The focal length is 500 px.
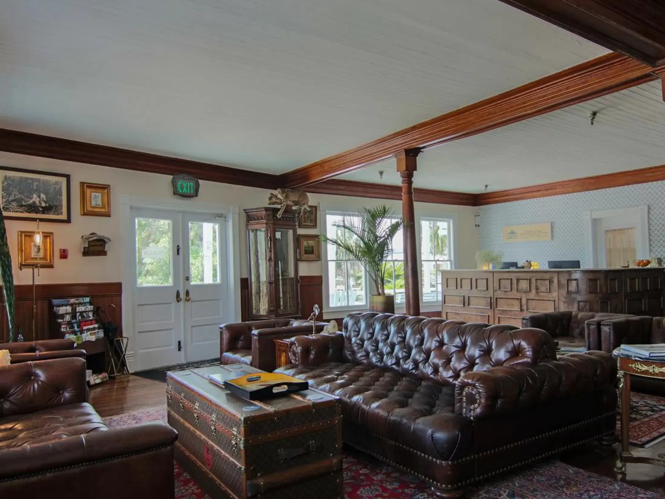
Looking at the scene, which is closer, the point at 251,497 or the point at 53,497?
the point at 53,497

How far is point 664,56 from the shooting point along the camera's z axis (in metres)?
3.29

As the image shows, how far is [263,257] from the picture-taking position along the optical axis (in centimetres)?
773

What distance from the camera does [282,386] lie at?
2.85 m

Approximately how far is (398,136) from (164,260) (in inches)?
146

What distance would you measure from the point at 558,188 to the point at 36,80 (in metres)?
8.35

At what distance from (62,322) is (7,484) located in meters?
4.75

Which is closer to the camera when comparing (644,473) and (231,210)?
(644,473)

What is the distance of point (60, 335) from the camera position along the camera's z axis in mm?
6081

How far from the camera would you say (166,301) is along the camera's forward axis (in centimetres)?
717

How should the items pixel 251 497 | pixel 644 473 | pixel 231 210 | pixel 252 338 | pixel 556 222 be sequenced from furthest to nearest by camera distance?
1. pixel 556 222
2. pixel 231 210
3. pixel 252 338
4. pixel 644 473
5. pixel 251 497

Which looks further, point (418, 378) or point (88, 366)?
point (88, 366)

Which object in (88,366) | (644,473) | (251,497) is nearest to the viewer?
(251,497)

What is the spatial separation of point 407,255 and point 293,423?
12.2 feet

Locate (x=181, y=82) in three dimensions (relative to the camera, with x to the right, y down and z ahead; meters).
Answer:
(-1.26, -1.41, 4.38)

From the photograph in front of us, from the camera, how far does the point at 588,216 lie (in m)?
8.83

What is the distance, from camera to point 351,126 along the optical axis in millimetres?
5601

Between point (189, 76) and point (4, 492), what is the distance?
3.35 metres

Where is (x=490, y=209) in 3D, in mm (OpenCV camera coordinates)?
(3458, -877, 10701)

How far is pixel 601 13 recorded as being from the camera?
2685 mm

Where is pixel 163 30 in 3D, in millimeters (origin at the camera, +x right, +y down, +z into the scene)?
(-1100, -1441, 3428)

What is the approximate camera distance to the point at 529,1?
2.59 m

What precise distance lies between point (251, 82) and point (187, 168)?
11.0 feet
